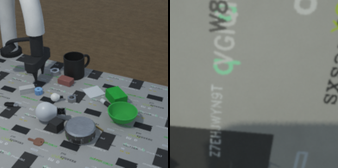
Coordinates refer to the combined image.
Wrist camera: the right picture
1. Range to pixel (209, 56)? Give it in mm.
approximately 113 millimetres
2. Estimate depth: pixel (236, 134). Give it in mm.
approximately 132 millimetres
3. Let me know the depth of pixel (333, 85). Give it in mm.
approximately 117 millimetres
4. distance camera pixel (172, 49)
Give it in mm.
approximately 112 millimetres
